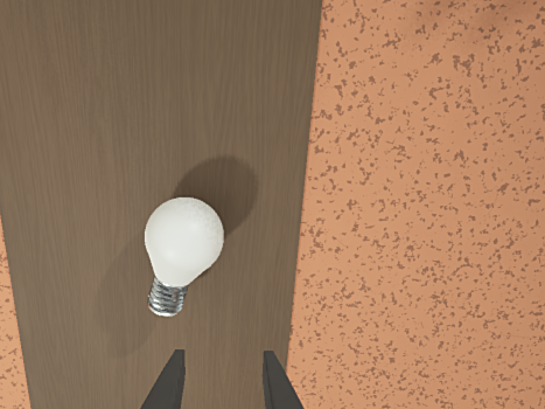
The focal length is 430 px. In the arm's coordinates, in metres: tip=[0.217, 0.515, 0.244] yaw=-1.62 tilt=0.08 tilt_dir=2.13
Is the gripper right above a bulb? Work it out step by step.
Bulb: at (180, 249)
Where the gripper would land: (241, 213)
Error right in the picture ≈ -0.036 m
Error up in the picture ≈ -0.006 m
Picture right, in the arm's axes = (cos(yaw), sin(yaw)) = (cos(-1.62), sin(-1.62)) = (-0.049, -0.999)
Picture up, in the arm's axes = (-sin(yaw), cos(yaw)) = (0.999, -0.049)
Move = error right × picture right + error up × picture up = -0.036 × (-0.049, -0.999) + (-0.006) × (0.999, -0.049) = (-0.004, 0.036) m
New position = tip + move = (0.217, 0.515) + (-0.004, 0.036) = (0.213, 0.551) m
Length of the move = √((-0.004)² + 0.036²) = 0.036 m
Lined up (within 0.02 m)? 0.036 ≥ 0.02, so no
